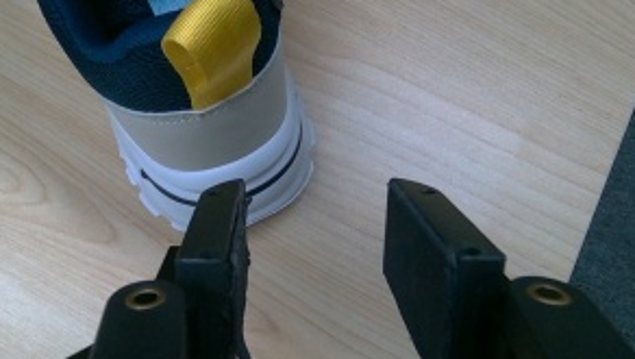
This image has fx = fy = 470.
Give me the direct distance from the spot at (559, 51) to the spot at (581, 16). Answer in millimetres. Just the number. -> 24
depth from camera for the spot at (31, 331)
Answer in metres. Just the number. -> 0.186
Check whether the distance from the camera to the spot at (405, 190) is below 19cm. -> yes
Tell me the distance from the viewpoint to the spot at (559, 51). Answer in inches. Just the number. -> 9.6
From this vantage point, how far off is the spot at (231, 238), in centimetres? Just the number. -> 8.3
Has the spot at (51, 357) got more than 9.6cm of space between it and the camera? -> yes
